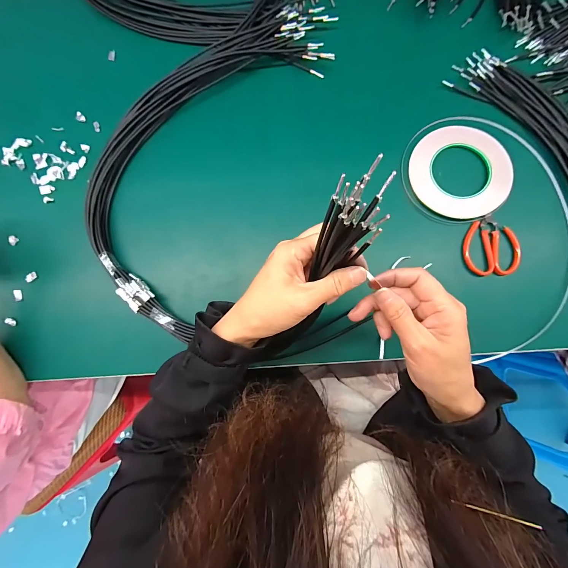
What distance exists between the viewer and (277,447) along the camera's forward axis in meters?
0.24

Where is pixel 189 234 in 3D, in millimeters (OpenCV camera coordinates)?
(-130, -69, 399)

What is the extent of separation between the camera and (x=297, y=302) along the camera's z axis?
0.758 ft

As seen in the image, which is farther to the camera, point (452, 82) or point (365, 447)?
point (452, 82)

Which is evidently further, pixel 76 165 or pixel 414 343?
pixel 76 165

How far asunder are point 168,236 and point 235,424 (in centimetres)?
27.0

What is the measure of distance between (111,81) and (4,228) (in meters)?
0.27

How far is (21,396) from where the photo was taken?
366 mm

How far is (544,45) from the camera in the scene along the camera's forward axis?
0.41m

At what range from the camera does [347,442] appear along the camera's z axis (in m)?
0.32

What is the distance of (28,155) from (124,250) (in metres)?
0.21

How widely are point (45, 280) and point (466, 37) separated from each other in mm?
706

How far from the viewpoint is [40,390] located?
0.47m

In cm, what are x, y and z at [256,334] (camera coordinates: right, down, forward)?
(-2.3, 4.2, 24.2)

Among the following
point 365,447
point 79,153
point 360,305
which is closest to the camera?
point 360,305

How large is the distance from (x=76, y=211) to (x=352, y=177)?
1.318ft

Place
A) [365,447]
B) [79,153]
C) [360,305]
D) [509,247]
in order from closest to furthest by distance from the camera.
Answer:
[360,305], [365,447], [509,247], [79,153]

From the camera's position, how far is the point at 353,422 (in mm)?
429

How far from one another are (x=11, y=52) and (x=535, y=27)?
77.9 centimetres

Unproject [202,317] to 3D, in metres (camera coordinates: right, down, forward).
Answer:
(-0.076, 0.031, 0.268)

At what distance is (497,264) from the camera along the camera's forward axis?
378mm

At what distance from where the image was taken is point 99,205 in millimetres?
391

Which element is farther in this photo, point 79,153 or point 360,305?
point 79,153
